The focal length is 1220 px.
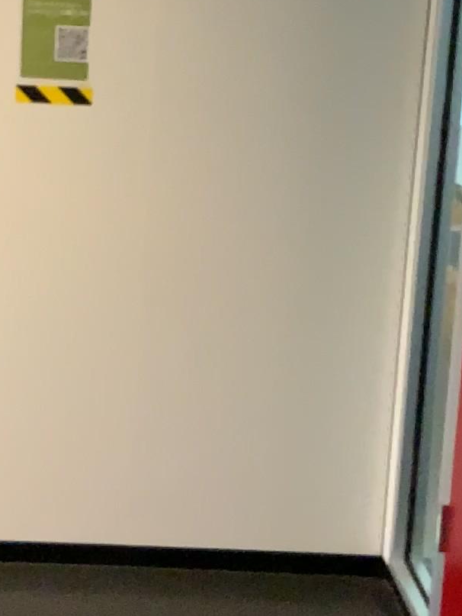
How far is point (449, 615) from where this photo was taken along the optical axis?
299cm

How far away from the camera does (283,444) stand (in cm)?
357

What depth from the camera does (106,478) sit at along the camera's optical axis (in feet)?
11.7

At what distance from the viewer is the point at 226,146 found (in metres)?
3.35

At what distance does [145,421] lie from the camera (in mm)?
3522

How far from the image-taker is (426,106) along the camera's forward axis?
3.32 m

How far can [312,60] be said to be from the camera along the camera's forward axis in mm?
3308

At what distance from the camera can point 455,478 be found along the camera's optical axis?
2.98 metres

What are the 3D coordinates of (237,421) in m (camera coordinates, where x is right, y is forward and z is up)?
(0.02, 3.54, -0.32)

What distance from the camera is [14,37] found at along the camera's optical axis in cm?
323

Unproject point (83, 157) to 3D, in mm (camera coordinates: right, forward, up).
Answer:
(-405, 3324, 410)
